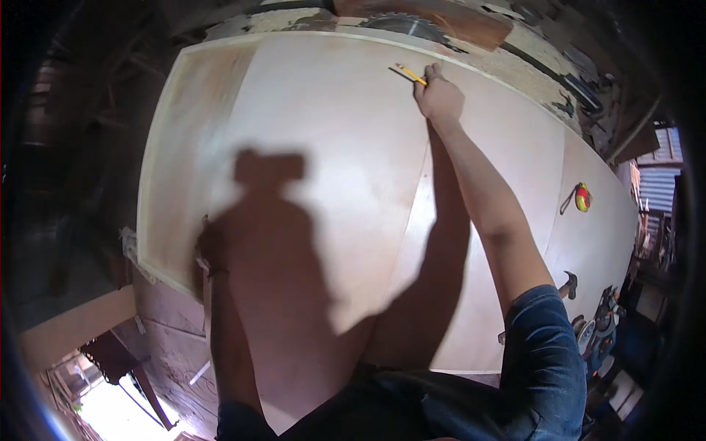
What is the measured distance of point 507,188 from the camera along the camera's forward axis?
0.911ft

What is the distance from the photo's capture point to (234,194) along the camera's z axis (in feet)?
1.565

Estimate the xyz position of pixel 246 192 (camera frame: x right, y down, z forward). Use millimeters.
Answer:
(-224, -79, 479)

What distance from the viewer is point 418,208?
44.8 cm

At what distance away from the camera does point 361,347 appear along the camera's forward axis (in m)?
0.503

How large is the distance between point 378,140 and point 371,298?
33.9cm

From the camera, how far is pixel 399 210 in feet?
1.488

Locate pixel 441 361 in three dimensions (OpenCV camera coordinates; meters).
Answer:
(0.260, 0.366, 0.491)

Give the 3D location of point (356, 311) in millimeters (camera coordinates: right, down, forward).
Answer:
(26, 189, 482)

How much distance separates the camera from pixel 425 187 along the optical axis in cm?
44.2

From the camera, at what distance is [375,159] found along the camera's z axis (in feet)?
1.466

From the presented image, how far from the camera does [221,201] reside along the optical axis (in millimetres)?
480

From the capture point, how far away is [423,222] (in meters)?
0.451
